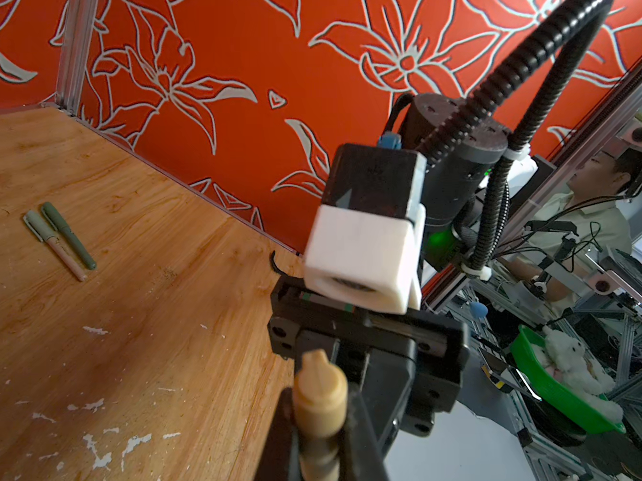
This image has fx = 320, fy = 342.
Between the tan pen cap located at (319,394) and the spot at pixel (4,402), the one that lies farther from the camera is the spot at pixel (4,402).
Of the two, the spot at pixel (356,379) and the spot at pixel (186,72), the farther is the spot at pixel (186,72).
The camera's distance to the spot at pixel (584,76) comes out to 0.599 m.
From the lens, the spot at pixel (484,311) is about 1.069 m away.
The distance from the camera to the spot at pixel (459,57) is 0.612 m.
